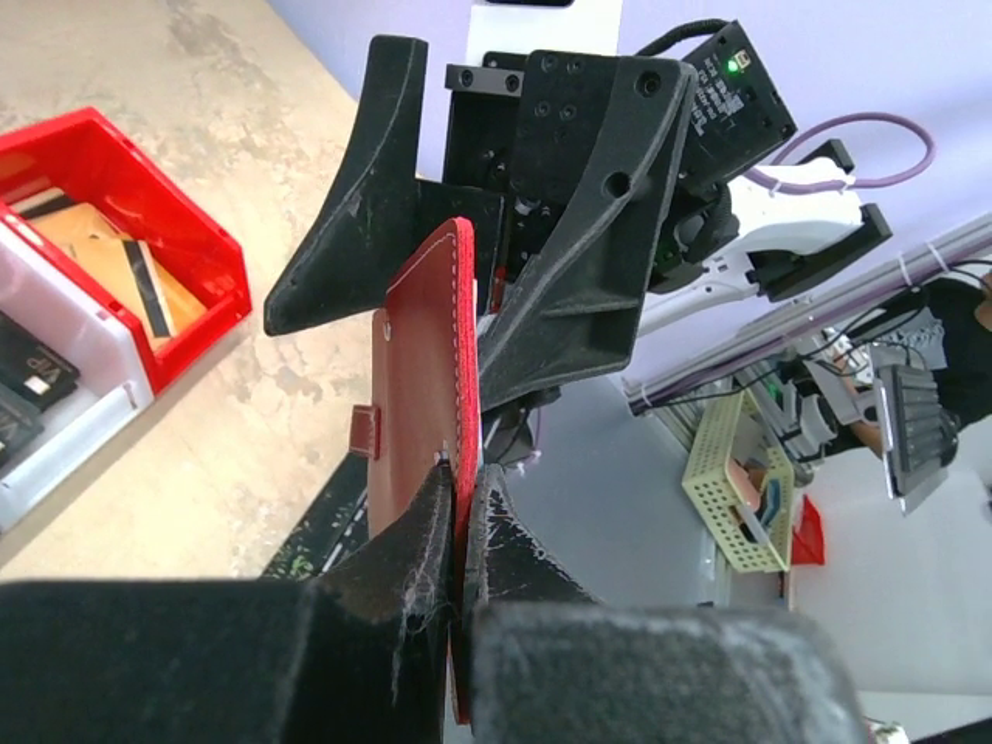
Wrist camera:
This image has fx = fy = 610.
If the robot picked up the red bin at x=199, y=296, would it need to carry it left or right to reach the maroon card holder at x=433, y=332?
right
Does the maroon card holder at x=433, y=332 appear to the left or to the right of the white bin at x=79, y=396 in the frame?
right
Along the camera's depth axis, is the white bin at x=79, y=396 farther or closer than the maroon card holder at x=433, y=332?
farther
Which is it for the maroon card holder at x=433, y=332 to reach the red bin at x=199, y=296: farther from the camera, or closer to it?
farther
